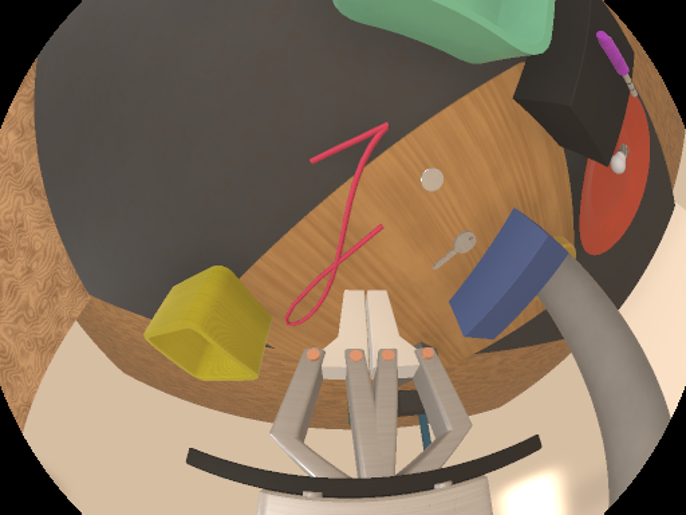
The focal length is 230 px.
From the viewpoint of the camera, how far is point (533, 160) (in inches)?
5.49

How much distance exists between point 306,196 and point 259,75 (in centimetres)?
10.0

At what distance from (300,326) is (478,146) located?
0.258 m

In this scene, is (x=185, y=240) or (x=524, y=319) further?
(x=524, y=319)

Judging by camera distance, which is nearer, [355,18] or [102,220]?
[355,18]

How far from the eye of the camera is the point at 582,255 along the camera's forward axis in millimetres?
205

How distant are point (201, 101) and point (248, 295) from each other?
0.188 meters

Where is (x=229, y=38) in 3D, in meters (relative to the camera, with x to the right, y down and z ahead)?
(-0.080, -0.154, 0.092)

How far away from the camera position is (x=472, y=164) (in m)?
0.149

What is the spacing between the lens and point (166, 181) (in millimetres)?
154

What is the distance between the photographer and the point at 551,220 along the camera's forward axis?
17.3 cm

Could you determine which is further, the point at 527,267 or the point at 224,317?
the point at 224,317

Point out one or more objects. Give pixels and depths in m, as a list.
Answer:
- block (507, 278): 0.163 m
- coin (432, 179): 0.156 m
- key (460, 247): 0.191 m
- bin (217, 321): 0.169 m

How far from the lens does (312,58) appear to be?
109 millimetres

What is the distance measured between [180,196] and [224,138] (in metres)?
0.071

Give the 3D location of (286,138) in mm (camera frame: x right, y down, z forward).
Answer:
(-40, -84, 143)

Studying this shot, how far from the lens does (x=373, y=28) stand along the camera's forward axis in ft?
0.313

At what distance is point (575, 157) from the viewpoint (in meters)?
0.131
